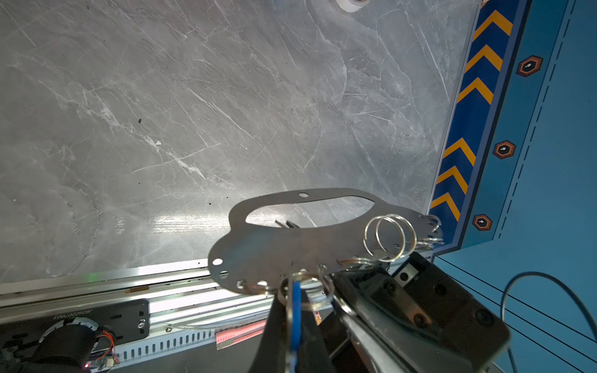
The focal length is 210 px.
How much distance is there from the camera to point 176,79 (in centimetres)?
31.6

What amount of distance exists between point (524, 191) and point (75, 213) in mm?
937

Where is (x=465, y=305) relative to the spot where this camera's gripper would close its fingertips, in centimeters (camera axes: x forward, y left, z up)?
(2.8, -10.3, -1.6)

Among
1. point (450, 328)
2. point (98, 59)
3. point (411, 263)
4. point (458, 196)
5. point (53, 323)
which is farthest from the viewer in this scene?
point (458, 196)

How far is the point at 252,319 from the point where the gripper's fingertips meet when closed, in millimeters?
453

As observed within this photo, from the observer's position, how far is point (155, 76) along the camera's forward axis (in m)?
0.30

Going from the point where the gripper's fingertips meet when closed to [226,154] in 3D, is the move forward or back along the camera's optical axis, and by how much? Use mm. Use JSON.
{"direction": "forward", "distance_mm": 276}

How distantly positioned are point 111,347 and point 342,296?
0.48 metres

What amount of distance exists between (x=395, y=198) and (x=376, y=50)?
1.156 ft

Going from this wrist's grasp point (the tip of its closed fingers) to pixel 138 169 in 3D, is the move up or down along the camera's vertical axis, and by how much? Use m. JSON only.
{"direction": "up", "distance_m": 0.071}

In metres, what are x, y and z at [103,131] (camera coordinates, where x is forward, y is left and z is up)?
(0.294, 0.264, 0.069)

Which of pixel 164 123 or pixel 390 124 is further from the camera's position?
pixel 390 124

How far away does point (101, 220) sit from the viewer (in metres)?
0.32

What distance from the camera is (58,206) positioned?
29.2 cm

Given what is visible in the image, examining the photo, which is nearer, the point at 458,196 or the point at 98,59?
the point at 98,59

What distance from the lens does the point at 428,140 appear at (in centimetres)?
59.1

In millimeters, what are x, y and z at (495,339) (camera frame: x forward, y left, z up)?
(107, -105, -75)

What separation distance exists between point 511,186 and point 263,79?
684mm

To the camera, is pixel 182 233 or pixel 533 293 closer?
pixel 182 233

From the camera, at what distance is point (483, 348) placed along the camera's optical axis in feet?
0.35

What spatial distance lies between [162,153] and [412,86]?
0.57 m

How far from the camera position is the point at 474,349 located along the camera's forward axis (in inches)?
4.33

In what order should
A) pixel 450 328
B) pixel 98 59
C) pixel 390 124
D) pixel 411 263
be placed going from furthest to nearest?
pixel 390 124 > pixel 98 59 > pixel 411 263 > pixel 450 328

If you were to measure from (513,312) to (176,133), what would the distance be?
0.89 metres

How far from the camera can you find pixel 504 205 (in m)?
0.57

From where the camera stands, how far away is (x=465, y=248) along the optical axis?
2.105 feet

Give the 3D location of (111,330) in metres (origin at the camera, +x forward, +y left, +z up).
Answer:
(0.357, 0.307, -0.236)
